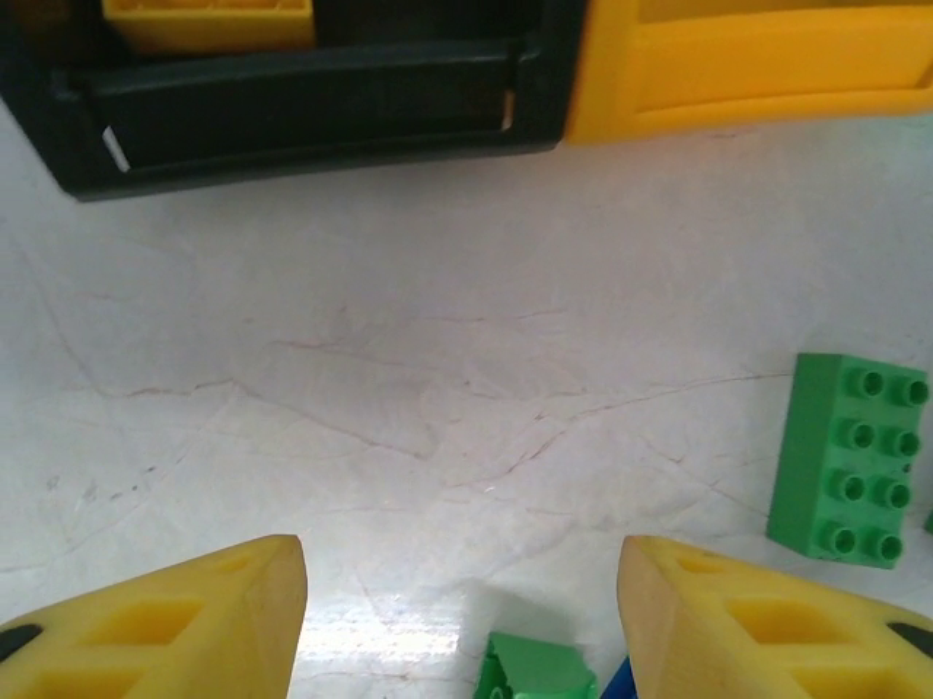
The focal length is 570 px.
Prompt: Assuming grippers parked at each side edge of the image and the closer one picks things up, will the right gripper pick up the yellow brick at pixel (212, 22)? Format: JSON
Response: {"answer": "no"}

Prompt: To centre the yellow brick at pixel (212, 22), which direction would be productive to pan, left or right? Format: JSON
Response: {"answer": "left"}

